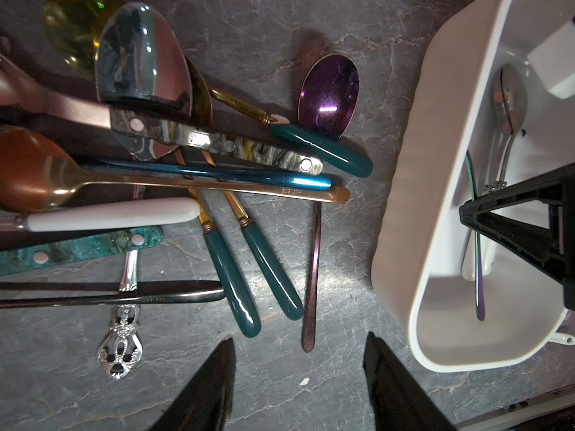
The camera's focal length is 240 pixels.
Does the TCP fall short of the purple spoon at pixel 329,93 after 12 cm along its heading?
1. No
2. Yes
1
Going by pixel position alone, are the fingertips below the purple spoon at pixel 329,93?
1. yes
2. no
1
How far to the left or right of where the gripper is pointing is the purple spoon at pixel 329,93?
16 mm right.
